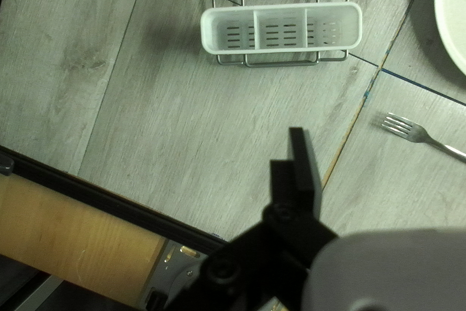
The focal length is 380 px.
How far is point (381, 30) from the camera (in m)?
0.47
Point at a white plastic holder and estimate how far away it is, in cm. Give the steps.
Pixel: (303, 27)
Opposite edges: (201, 31), (361, 25)
Size in the image = sqrt((361 - 201)^2 + (31 - 25)^2) = 160 px
Real size: about 15.8 cm
Distance from the camera = focal length * real size / size in the image = 380 * 15.8 / 160 = 37.5 cm
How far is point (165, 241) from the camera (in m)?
0.55
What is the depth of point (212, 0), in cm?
46.9
